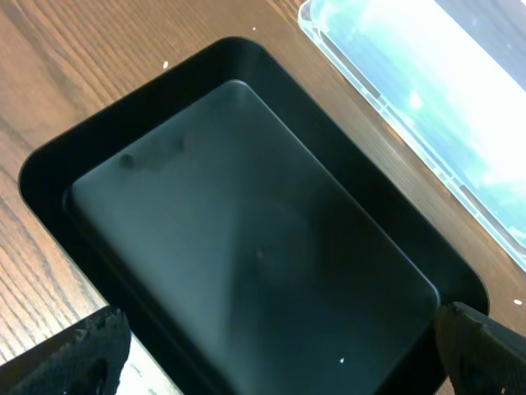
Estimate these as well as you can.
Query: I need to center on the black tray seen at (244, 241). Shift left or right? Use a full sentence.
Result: Compared with the jaws, the black tray seen at (244, 241) is off to the left.
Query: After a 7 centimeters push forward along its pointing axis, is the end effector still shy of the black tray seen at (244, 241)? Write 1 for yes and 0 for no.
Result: 1
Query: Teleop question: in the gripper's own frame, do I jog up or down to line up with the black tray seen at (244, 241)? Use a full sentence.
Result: In the tool frame, the vertical direction toward the black tray seen at (244, 241) is down.
